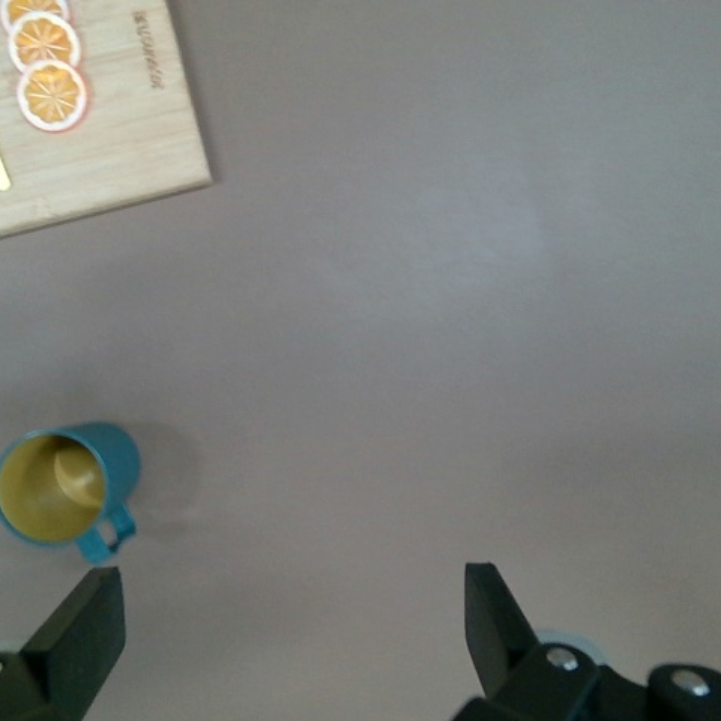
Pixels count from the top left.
(1) In the wrist camera image, which vertical direction is the cutting board at (134,150) from the cup at (63,481)? Reply with down or up.
Options: down | up
Solution: up
(2) Which way should the gripper move sideways to line up with the cutting board at (134,150), left or right?
Options: right | left
Solution: left
(3) Considering only horizontal position, should the cup at (63,481) be moved right or left to be centred in the frame?
Options: left | right
Solution: right
(4) Suppose the gripper extends 400 millimeters forward. Do the fingertips end up short of the point level with the cup at (63,481)?
Options: No | Yes
Solution: No
